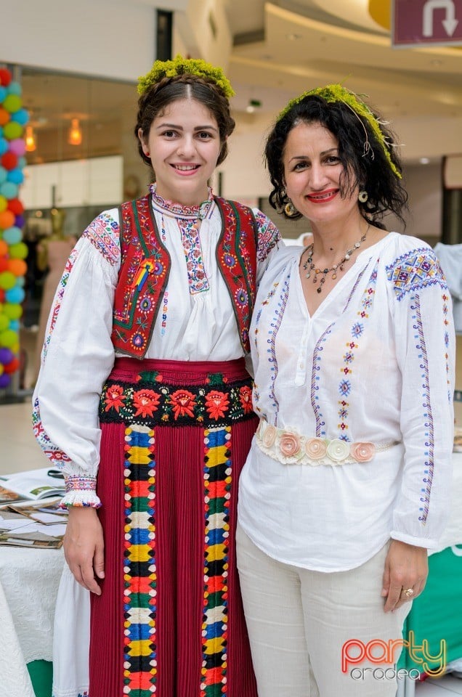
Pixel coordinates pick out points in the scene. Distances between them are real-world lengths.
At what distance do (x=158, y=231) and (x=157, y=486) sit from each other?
1.93 feet

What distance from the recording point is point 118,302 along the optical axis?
5.84 ft

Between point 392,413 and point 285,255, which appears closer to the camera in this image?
point 392,413

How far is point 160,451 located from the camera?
70.1 inches

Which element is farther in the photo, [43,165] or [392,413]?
[43,165]

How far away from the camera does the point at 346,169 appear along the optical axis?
64.0 inches

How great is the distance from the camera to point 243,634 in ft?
6.09

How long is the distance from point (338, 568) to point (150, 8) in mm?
6930

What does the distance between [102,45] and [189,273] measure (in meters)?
6.08

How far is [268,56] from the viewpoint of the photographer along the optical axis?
11.6 m

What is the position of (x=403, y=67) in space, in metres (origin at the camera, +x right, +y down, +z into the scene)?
(2.71, -4.43, 12.34)

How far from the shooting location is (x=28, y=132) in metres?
7.55

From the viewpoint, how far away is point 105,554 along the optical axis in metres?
1.79

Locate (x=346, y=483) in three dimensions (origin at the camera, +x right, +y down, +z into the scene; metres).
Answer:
(0.23, 0.27, 1.56)

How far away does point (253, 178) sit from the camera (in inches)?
719

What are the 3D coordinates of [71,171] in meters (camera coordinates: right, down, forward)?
(-1.64, -1.82, 8.09)

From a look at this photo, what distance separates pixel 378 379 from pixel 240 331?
40 centimetres

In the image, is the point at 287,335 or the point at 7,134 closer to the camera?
the point at 287,335

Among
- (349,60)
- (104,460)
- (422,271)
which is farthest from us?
(349,60)

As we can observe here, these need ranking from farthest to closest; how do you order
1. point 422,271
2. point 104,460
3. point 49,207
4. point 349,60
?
point 349,60 > point 49,207 > point 104,460 > point 422,271

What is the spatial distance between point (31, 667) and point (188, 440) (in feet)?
2.25

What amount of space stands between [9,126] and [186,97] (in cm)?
541

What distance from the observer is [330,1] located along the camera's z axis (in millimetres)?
9648
